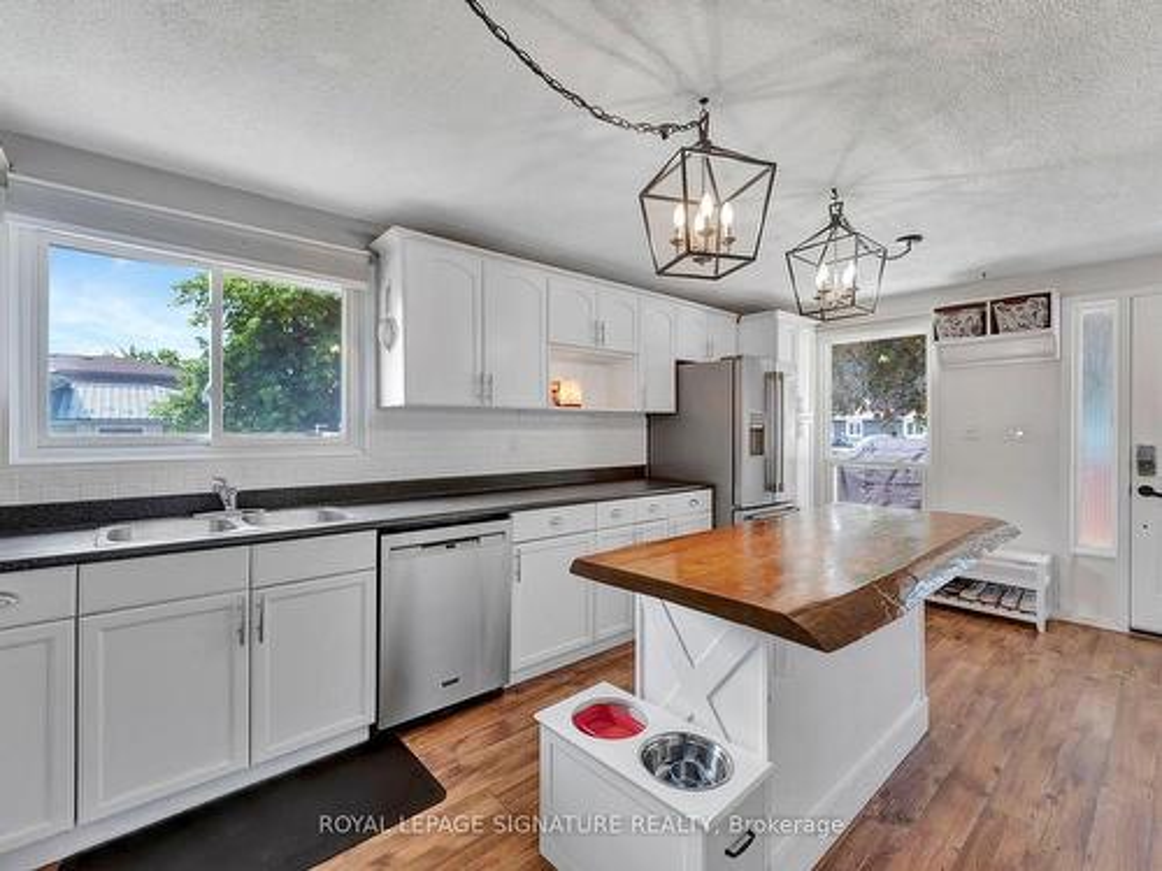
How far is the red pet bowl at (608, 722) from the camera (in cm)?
172.3
